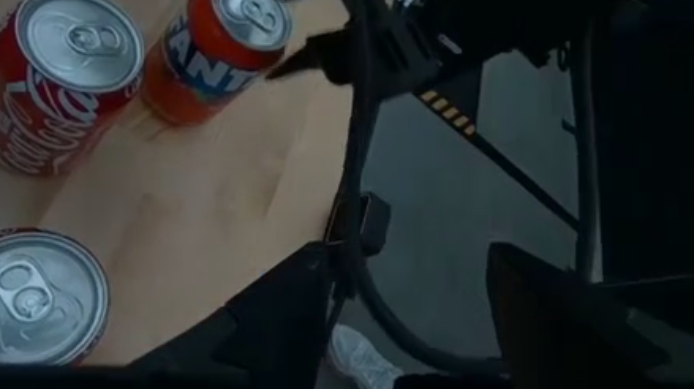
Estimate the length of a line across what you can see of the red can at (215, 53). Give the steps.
Actual span ≈ 6.0 cm
Edges: (172, 22), (252, 80)
Apparent span = √((252 - 172)² + (80 - 22)²) = 99 px
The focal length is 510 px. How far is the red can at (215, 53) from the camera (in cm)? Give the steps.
Depth = focal length · actual span / apparent span = 510 · 6.0 / 99 = 30.9 cm
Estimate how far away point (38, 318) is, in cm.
19.5
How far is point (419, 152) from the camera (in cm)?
187.3
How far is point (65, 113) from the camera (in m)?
0.238
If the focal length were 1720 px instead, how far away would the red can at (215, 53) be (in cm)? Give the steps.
Depth = focal length · actual span / apparent span = 1720 · 6.0 / 99 = 104.2 cm
